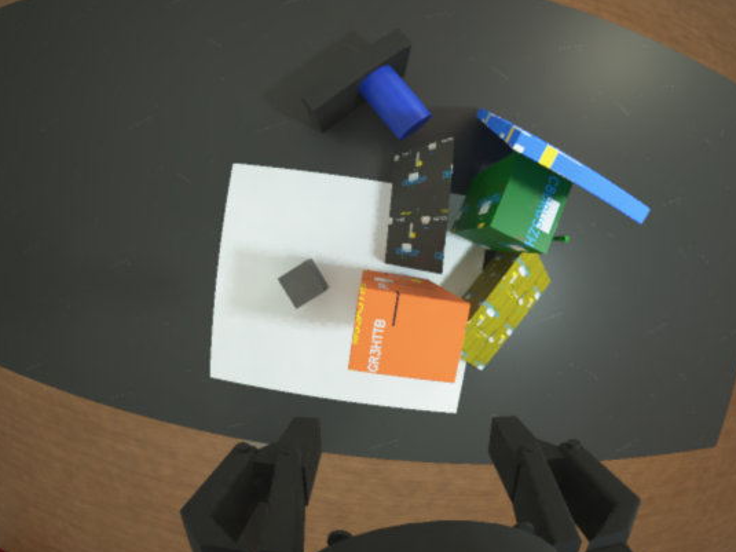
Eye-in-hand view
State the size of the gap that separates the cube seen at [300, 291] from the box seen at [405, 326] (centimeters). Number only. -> 3.4
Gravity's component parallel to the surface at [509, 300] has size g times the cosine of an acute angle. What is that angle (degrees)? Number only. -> 45
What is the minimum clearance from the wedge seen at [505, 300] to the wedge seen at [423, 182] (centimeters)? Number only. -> 5.5
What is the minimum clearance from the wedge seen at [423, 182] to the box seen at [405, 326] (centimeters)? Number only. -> 1.0
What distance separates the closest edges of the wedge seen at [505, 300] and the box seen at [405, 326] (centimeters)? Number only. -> 1.7
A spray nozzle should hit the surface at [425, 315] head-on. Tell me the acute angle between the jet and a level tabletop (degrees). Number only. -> 90
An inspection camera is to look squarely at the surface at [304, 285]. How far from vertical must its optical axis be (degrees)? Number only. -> 0
